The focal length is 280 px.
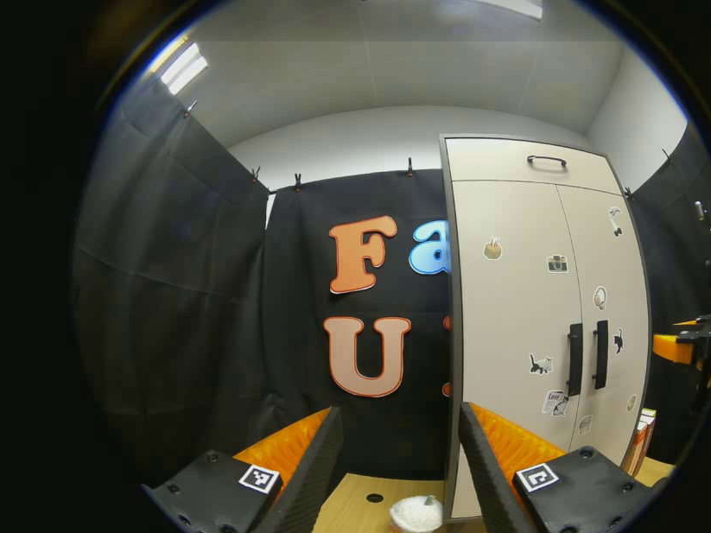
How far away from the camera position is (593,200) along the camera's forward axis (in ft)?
1.373

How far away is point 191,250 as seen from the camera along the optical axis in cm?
83.8

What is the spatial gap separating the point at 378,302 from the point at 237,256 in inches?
25.34

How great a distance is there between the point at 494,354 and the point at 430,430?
585mm

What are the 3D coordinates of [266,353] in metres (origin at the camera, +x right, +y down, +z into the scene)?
(-0.384, 0.402, 1.062)

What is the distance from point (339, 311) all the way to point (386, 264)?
0.265 metres

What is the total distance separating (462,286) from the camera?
1.544 feet

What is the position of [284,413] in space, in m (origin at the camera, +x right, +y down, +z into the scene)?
(-0.317, 0.670, 0.961)

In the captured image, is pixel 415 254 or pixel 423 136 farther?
pixel 423 136

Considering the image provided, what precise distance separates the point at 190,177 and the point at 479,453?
3.543 feet

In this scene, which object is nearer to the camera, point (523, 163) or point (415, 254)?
point (523, 163)

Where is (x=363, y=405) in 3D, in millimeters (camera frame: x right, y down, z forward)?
(12, 564, 876)

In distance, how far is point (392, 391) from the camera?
84.7cm

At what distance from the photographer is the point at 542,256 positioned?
0.434 m

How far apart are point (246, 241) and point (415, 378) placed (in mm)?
969

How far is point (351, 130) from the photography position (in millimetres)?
2209

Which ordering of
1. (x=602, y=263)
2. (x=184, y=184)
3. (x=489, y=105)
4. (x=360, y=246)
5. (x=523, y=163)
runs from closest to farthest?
(x=602, y=263), (x=523, y=163), (x=184, y=184), (x=360, y=246), (x=489, y=105)

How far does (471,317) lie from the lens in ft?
1.460

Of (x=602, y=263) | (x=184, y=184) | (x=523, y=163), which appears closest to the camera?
(x=602, y=263)

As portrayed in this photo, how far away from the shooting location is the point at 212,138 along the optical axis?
2.946ft

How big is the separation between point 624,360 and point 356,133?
248.1cm

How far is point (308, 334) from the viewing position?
105.8 centimetres

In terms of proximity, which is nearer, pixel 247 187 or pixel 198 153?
pixel 198 153
